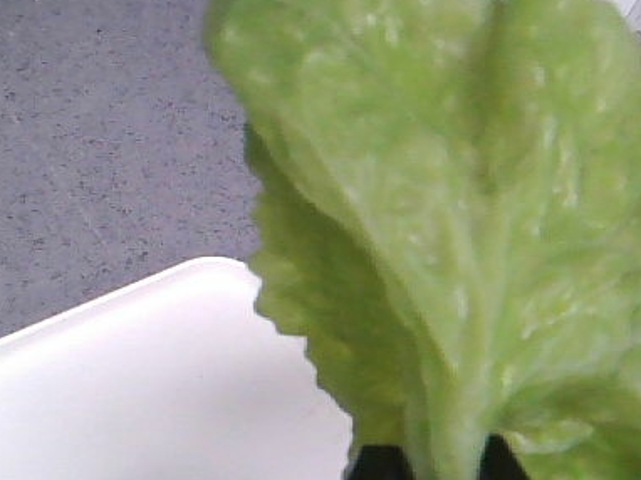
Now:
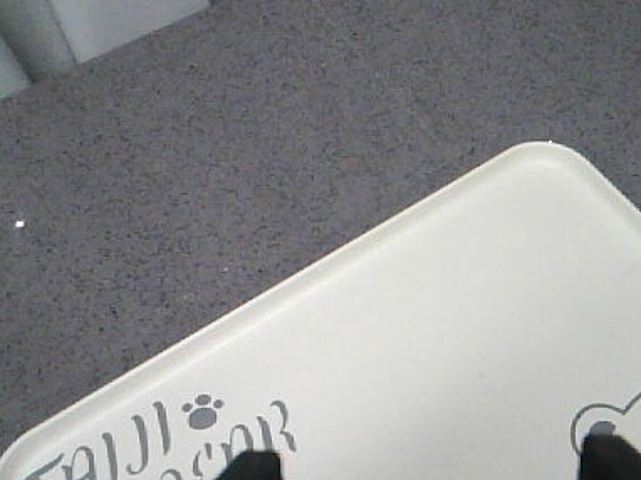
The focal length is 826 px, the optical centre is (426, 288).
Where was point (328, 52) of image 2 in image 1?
out of view
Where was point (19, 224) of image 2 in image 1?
out of view
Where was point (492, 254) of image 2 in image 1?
[154, 383]
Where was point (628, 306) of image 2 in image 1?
[302, 454]
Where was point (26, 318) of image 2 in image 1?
out of view
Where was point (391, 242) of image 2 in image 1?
[26, 358]
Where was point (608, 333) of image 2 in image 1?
out of view
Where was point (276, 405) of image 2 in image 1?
out of view
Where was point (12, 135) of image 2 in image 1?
out of view
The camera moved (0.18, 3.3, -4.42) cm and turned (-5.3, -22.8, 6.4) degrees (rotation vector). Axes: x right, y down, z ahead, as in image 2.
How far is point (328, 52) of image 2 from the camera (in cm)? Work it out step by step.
Match in image 1: out of view, so can't triangulate
Estimated depth ≈ 57.8 cm
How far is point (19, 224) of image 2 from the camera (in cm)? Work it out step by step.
Match in image 1: out of view, so can't triangulate
Estimated depth ≈ 50.5 cm
